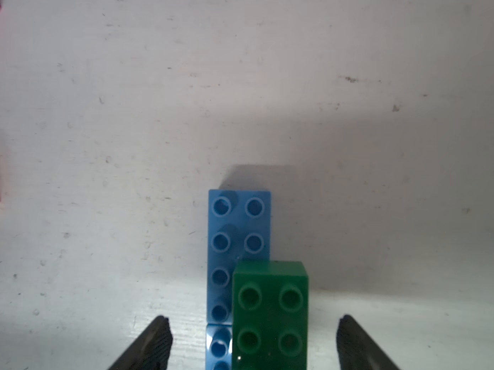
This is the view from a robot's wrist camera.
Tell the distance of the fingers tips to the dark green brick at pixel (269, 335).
0.007 m
